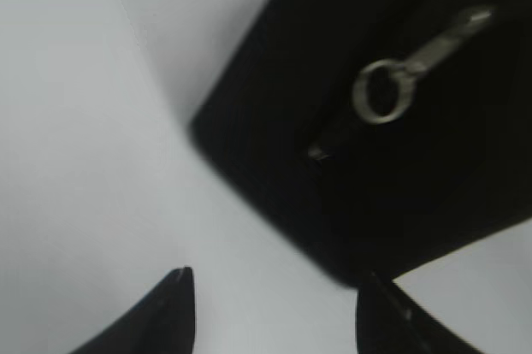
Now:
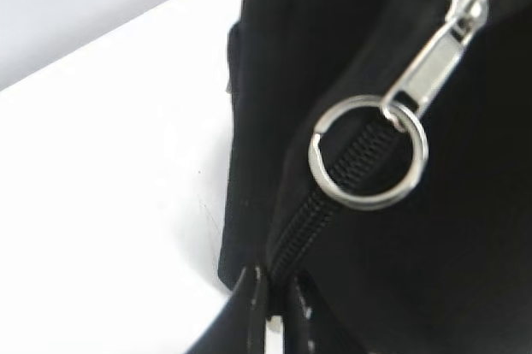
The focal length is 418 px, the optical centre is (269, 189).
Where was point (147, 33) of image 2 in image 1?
out of view
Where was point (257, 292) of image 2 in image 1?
on the gripper
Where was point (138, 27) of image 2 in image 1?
out of view
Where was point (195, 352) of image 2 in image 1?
on the gripper
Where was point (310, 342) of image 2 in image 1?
on the gripper
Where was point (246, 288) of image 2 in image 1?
on the gripper
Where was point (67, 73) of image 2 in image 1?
out of view
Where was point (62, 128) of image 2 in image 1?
out of view
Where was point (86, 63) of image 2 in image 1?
out of view
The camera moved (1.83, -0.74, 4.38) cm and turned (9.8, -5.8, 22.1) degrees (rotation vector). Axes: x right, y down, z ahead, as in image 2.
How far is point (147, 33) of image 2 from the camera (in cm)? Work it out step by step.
Same point in image 1: out of view, so can't triangulate
Depth by eye ≈ 38.0 cm
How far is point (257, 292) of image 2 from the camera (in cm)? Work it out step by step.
Same point in image 1: it moves with the camera, so can't triangulate
Depth by eye ≈ 9.9 cm
